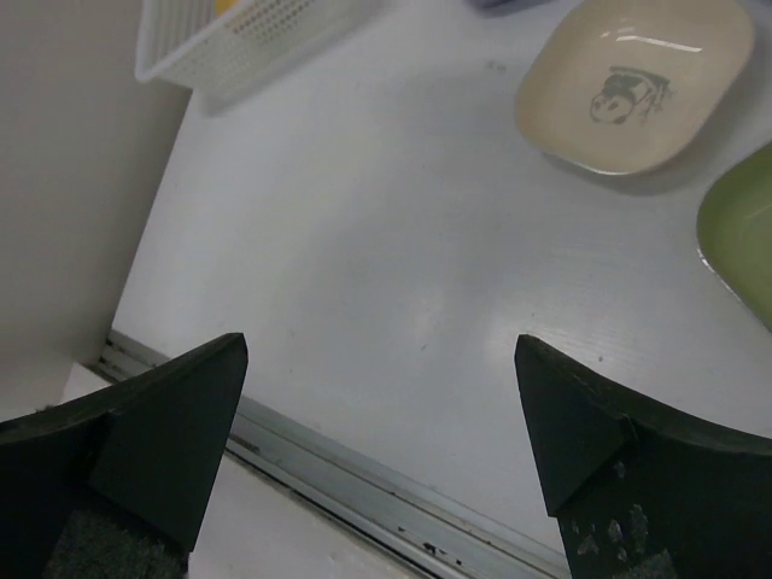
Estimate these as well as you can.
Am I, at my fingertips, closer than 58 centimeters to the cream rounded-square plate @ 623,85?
Yes.

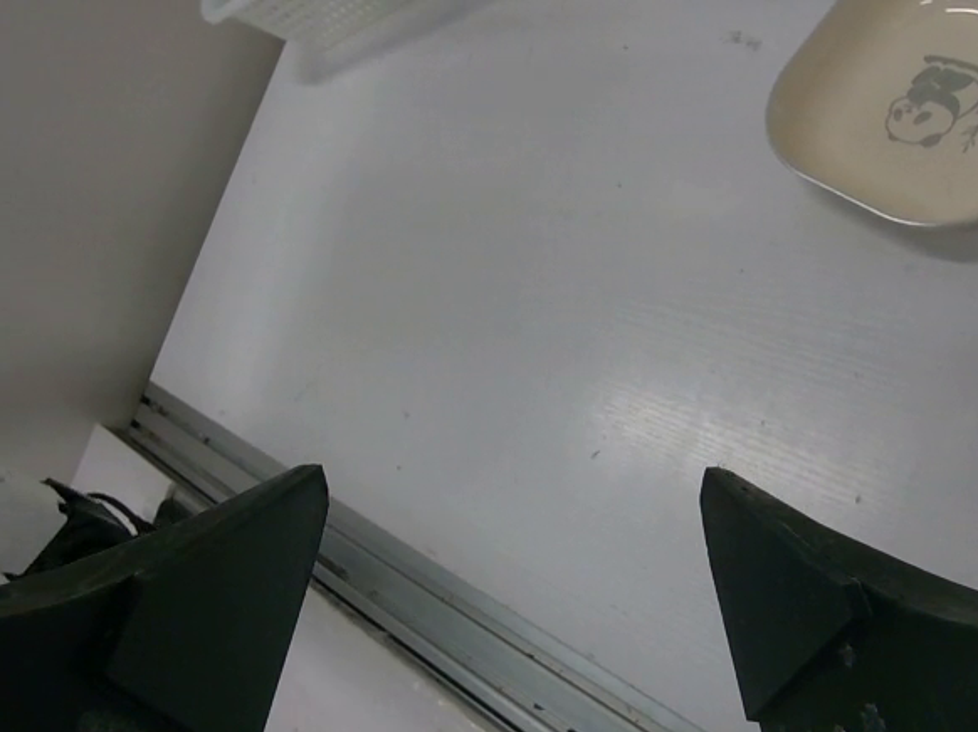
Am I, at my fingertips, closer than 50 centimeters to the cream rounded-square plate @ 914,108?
Yes.

